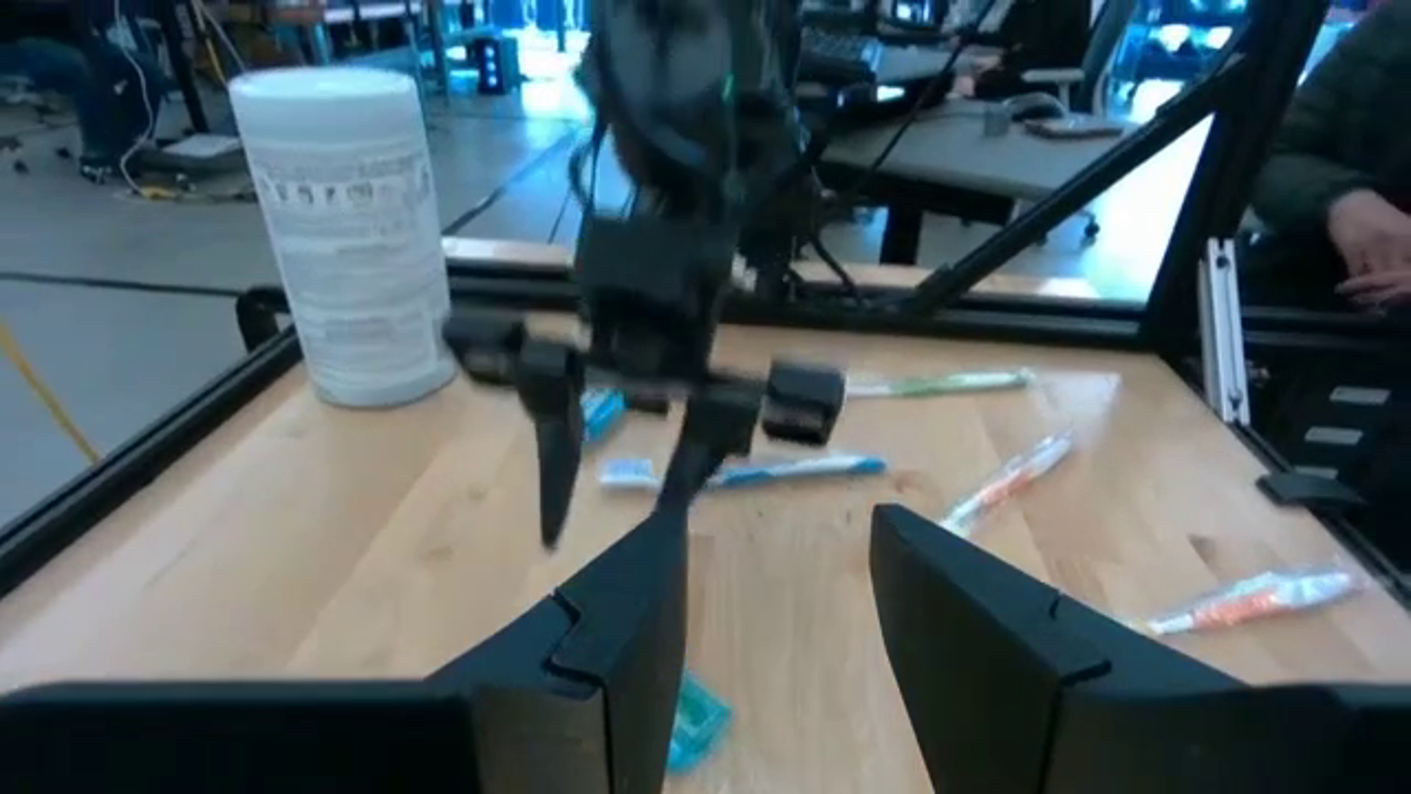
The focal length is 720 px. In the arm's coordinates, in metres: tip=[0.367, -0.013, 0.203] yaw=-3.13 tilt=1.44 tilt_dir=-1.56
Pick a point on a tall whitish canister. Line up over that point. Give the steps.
Tall whitish canister: at (331, 120)
Going straight down, the gripper lands: below the image
Offset right in the image ≈ -0.233 m
Offset up in the image ≈ 0.352 m
Image right, in the arm's axes = (cos(yaw), sin(yaw)) = (cos(-3.13), sin(-3.13)) = (-1.000, -0.012)
Image up, in the arm's axes = (-sin(yaw), cos(yaw)) = (0.012, -1.000)
Move = offset right * image right + offset up * image up = -0.233 * (-1.000, -0.012) + 0.352 * (0.012, -1.000) = (0.237, -0.349) m
Goal = tip + move = (0.367, -0.013) + (0.237, -0.349) = (0.604, -0.362) m
Length of the move = sqrt(0.237^2 + (-0.349)^2) = 0.422 m
Lined up already (within 0.02 m)? 0.422 >= 0.02, so no
